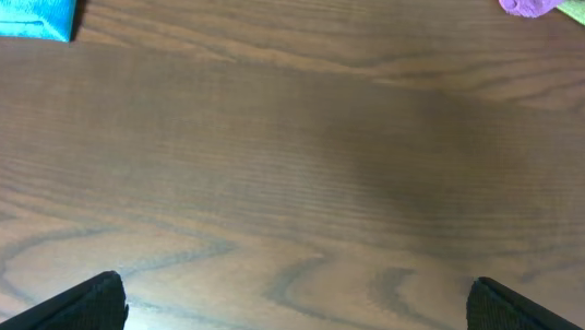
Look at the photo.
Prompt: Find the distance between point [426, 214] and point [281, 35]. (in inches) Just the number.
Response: 9.0

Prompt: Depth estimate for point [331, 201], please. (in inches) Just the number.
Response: 12.7

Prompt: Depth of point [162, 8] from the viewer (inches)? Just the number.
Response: 14.4

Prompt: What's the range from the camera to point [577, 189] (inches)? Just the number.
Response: 13.4

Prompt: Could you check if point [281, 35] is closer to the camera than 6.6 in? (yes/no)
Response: No.

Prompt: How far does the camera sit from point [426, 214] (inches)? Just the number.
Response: 12.8

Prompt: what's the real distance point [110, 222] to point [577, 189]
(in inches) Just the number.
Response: 17.3

